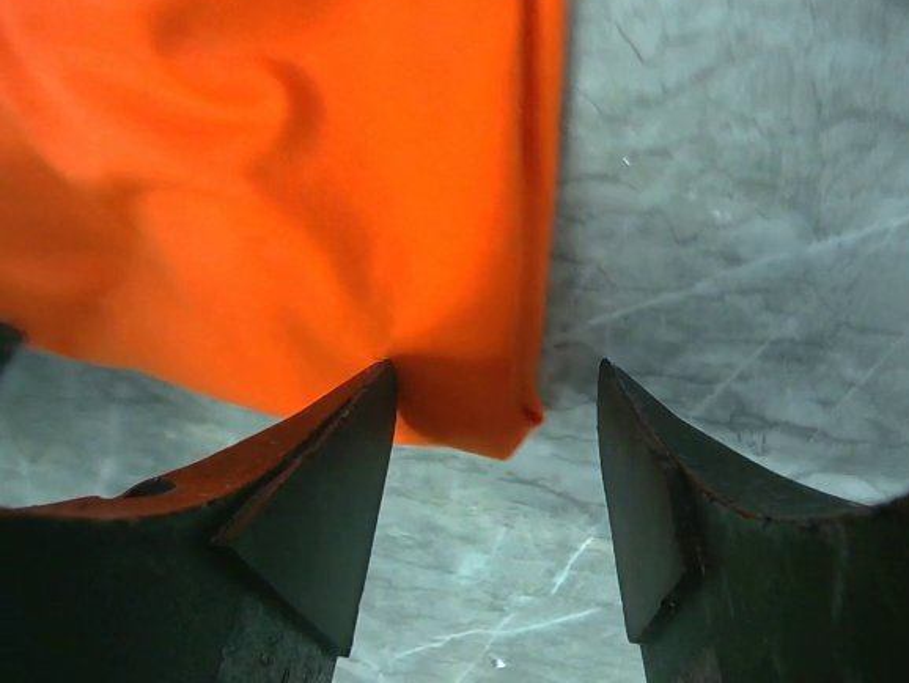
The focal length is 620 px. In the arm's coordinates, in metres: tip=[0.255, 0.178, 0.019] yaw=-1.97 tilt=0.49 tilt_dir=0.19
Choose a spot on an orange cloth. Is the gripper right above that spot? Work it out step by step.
Orange cloth: at (280, 136)
Where the gripper would land: (493, 378)
Offset right in the image ≈ -0.045 m
Offset up in the image ≈ 0.057 m
Image right, in the arm's axes = (cos(yaw), sin(yaw)) = (cos(-1.97), sin(-1.97)) = (-0.389, -0.921)
Image up, in the arm's axes = (-sin(yaw), cos(yaw)) = (0.921, -0.389)
Move = offset right * image right + offset up * image up = -0.045 * (-0.389, -0.921) + 0.057 * (0.921, -0.389) = (0.070, 0.019) m
Target = tip + move = (0.255, 0.178) + (0.070, 0.019) = (0.325, 0.197) m
Distance to move = sqrt(0.070^2 + 0.019^2) = 0.073 m
Lined up (within 0.02 m)? 0.073 >= 0.02, so no
